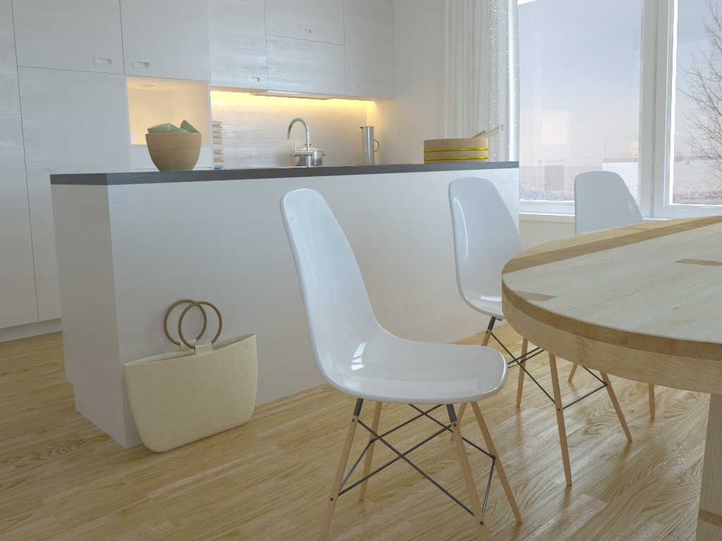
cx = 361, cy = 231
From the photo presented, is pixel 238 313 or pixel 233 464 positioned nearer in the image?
pixel 233 464

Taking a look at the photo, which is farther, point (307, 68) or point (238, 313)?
point (307, 68)

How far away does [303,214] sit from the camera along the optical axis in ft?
4.97

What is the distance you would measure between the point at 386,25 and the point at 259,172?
3630 mm

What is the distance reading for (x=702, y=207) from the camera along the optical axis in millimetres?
3976

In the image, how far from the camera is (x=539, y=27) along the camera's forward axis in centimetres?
472

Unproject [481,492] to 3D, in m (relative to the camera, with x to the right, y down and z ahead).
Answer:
(0.35, 0.76, 1.81)

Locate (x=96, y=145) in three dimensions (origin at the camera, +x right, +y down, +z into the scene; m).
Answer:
(-1.60, -0.52, 3.78)

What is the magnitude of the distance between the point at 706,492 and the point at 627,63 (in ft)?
12.0

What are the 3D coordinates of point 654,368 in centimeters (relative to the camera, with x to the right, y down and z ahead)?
(38, 18, 81)

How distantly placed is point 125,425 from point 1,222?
1.90 meters

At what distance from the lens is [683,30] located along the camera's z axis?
3.98 meters

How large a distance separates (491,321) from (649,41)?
2.93 metres

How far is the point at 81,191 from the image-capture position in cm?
224

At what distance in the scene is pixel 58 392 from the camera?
8.94ft

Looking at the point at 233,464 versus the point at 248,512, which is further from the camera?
the point at 233,464

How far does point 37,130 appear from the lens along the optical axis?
11.6 feet

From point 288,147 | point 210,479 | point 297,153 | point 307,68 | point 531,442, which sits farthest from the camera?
point 288,147

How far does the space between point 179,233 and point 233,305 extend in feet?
1.19

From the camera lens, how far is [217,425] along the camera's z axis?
2235 mm

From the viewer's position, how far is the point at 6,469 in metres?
2.03

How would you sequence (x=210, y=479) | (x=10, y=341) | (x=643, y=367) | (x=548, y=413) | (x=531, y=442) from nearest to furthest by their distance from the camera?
(x=643, y=367) < (x=210, y=479) < (x=531, y=442) < (x=548, y=413) < (x=10, y=341)

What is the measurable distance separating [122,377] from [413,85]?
161 inches
